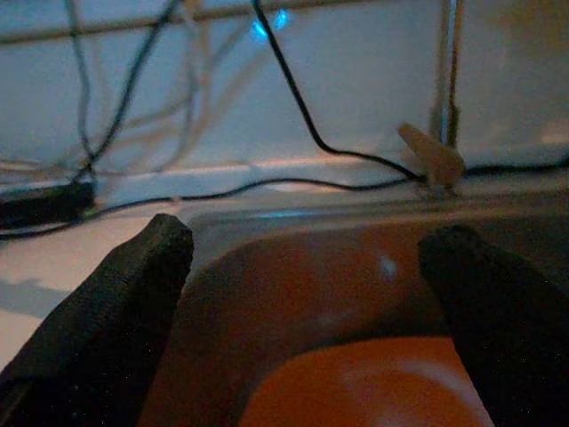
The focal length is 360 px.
> What distance is the spot at pixel (392,123) from the camera at, in mm? Reply in plain English.
The range from the camera to the spot at pixel (392,123) is 398mm.
> What's the spatial distance between the spot at pixel (255,203) and the spot at pixel (153,116), in mm? Reply in plain English.
In the real scene, the spot at pixel (255,203) and the spot at pixel (153,116) are separated by 153mm, point to point.
> Please report the distance between the lens and the spot at pixel (529,58). Measure in mm. Reply in plain English.
From the viewpoint of this photo, the spot at pixel (529,58) is 365mm away.
